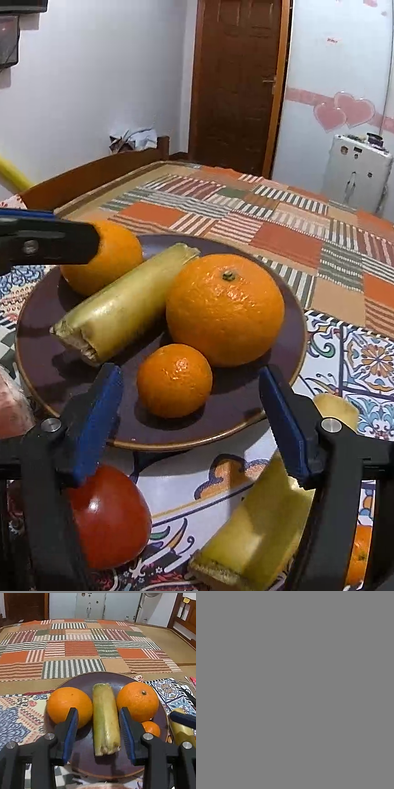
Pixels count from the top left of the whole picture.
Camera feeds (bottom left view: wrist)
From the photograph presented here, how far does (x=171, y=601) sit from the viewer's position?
123.4cm

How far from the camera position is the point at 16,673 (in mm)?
530

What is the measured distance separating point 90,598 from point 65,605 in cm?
51.0

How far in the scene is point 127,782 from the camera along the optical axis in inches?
5.90

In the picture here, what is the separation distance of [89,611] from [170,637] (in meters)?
1.007

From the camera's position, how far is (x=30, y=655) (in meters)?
0.633

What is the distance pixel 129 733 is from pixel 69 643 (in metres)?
0.766

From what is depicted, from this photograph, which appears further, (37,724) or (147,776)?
(37,724)

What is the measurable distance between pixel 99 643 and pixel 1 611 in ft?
7.969

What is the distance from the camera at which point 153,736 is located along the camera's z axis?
0.260 feet

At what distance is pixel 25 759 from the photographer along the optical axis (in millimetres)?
67

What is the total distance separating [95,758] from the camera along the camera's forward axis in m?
0.163

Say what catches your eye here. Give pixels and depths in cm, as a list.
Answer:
- quilted bed [77, 650]: 71.4 cm
- dark round plate [113, 765]: 15.5 cm
- small mandarin [151, 728]: 16.4 cm

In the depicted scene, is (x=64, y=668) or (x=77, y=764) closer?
(x=77, y=764)

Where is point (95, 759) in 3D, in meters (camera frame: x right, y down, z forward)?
(-0.003, 0.092, 0.161)

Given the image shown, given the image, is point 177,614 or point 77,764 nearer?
point 77,764

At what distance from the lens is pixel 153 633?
1109 mm

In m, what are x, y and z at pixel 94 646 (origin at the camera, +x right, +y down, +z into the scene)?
(-0.019, -0.265, 0.763)
